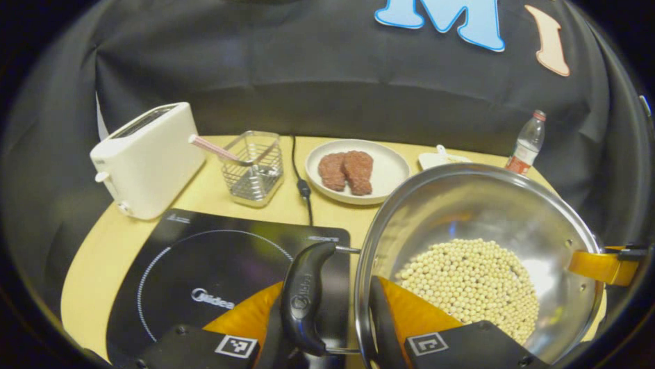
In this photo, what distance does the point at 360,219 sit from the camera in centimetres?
35.9

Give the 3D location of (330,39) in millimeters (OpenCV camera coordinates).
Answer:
(7, -380, 410)

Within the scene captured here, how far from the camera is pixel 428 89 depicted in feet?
1.54

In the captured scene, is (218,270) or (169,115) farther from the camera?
(169,115)

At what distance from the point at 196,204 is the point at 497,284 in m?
0.49

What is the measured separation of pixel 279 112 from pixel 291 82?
0.318 ft

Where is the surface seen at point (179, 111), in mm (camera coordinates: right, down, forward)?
(-302, -169, 358)

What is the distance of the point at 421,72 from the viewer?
44.5cm

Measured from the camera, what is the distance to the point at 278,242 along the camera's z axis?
25.5 cm

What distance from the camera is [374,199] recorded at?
366 millimetres

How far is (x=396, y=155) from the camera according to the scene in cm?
48.5

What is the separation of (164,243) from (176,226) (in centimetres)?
3.6

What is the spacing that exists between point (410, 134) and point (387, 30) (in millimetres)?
319

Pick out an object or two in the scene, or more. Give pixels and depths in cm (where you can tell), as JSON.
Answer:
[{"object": "wire basket", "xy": [252, 166]}, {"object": "white toaster", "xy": [149, 158], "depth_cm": 29.3}]

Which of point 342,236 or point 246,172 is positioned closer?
point 342,236

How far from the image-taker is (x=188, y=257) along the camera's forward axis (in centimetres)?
22.8

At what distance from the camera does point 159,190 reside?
0.33 meters

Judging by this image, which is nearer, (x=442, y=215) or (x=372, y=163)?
(x=442, y=215)
